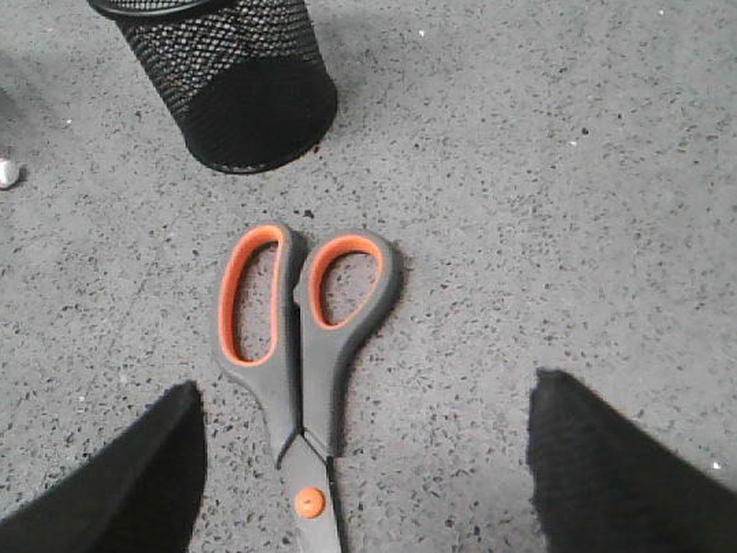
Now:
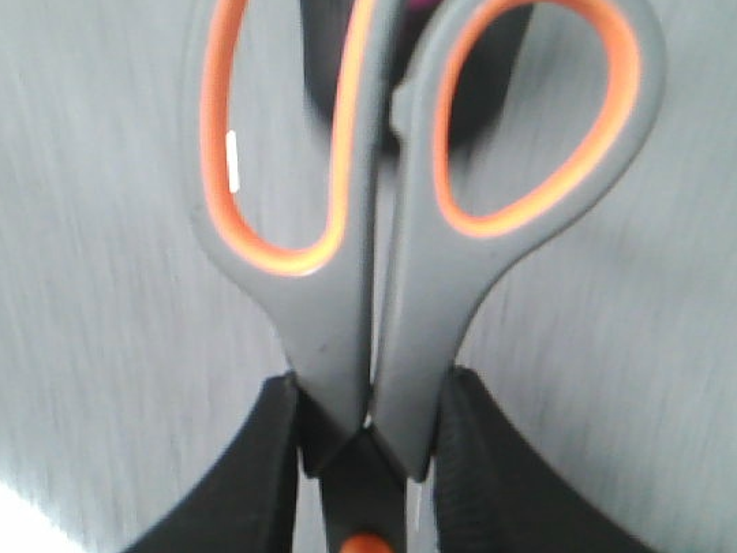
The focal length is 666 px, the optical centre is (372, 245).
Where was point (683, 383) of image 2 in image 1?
[514, 215]
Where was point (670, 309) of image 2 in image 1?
[495, 168]
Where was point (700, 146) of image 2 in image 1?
[497, 52]
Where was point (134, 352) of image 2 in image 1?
[84, 332]
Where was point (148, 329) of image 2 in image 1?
[92, 313]
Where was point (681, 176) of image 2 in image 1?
[486, 77]
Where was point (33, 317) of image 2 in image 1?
[4, 332]
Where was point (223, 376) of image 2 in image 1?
[154, 326]
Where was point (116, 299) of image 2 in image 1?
[65, 301]
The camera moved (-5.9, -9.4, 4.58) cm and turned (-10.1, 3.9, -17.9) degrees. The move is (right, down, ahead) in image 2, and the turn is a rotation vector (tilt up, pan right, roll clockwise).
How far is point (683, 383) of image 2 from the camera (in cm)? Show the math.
Same point in image 1: (514, 215)
Lens distortion: small
Corrected for the turn = (514, 215) rotated by (10.1, -3.9, 17.9) degrees = (491, 137)
Disparity in y = 137 − 383 = -246 px
Pixels from centre = 137 − 245 = -108 px
Depth = (focal length × move down − pixels from centre × move ahead) / disparity = (666 × (-9.4) − (-108) × 4.58) / (-246) = (-6260.4 − (-494.64)) / (-246) = -5765.76 / (-246) = 23.4 cm
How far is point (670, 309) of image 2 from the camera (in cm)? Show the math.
Same point in image 1: (495, 168)
Lens distortion: small
Corrected for the turn = (495, 168) rotated by (10.1, -3.9, 17.9) degrees = (489, 85)
Disparity in y = 85 − 309 = -224 px
Pixels from centre = 85 − 245 = -160 px
Depth = (focal length × move down − pixels from centre × move ahead) / disparity = (666 × (-9.4) − (-160) × 4.58) / (-224) = (-6260.4 − (-732.8)) / (-224) = -5527.6 / (-224) = 24.7 cm
